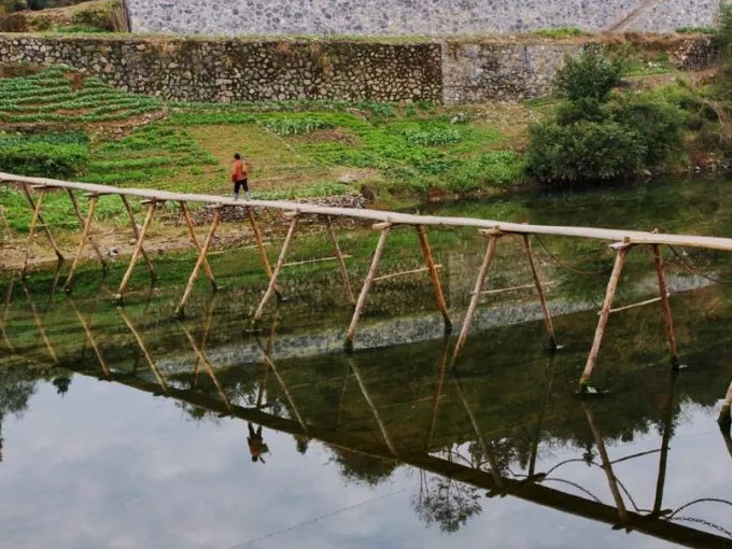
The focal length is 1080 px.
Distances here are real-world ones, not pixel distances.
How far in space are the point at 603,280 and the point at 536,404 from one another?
8.10m

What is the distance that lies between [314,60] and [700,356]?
79.2ft

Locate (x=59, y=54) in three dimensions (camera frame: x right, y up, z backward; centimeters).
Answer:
(-965, 693, -3431)

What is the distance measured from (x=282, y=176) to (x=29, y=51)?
32.5 feet

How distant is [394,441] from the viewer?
43.9ft

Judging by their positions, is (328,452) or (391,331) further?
(391,331)

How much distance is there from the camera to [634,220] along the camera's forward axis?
28.0 m

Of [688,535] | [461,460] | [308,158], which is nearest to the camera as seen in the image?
[688,535]

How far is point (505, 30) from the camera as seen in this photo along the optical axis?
43730 millimetres

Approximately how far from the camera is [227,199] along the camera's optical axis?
2020 centimetres

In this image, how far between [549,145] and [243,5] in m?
12.6

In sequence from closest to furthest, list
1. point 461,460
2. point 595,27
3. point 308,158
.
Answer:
point 461,460, point 308,158, point 595,27

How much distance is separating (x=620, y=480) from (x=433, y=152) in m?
23.0

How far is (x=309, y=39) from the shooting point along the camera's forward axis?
3794cm

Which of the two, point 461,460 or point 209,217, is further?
point 209,217

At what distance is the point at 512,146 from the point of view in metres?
35.9

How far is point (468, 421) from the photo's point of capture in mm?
13909

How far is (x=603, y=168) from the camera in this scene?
34308 millimetres

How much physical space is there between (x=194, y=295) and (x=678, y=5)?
33.3 meters

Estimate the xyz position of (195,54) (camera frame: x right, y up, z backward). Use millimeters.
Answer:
(-5630, 7259, -35943)

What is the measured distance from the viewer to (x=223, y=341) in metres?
18.4

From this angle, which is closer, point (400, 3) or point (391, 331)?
point (391, 331)

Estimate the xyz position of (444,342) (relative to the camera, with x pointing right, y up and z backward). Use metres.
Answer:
(1.26, -1.11, -17.51)
